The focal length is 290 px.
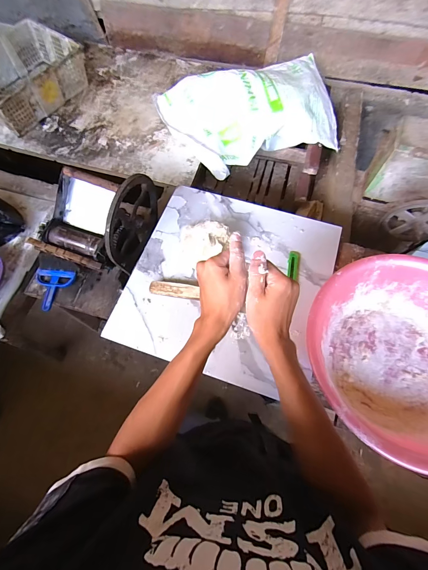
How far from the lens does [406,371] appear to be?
65.7cm

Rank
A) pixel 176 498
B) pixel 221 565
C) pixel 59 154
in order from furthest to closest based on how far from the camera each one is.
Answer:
pixel 59 154 > pixel 176 498 > pixel 221 565

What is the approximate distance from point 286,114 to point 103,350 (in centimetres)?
137.0

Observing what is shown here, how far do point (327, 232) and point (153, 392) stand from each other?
0.648m

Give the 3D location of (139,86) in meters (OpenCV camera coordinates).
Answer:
(-0.367, -0.979, 1.432)

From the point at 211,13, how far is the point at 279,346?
1651mm

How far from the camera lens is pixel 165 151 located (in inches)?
48.70

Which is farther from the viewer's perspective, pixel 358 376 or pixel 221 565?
pixel 358 376

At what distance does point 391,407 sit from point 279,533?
467 millimetres

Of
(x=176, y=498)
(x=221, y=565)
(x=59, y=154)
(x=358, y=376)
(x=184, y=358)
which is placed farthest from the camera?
(x=59, y=154)

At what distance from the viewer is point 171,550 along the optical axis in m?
0.241

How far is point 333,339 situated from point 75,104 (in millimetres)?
1508

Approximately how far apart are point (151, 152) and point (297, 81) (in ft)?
2.132

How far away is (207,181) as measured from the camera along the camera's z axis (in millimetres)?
1339

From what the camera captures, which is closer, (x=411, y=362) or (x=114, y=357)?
(x=411, y=362)

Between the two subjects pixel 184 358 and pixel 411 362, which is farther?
pixel 411 362

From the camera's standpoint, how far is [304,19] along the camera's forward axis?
1.301 meters

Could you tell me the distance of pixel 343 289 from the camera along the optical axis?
669mm

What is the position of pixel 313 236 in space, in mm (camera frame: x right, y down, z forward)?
(273, -133, 803)

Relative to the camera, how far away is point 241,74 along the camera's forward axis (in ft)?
3.676

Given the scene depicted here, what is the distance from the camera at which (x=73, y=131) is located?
130.2cm

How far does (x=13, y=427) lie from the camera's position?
1.426 meters

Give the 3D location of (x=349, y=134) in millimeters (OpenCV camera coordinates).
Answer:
(603, -673, 1298)
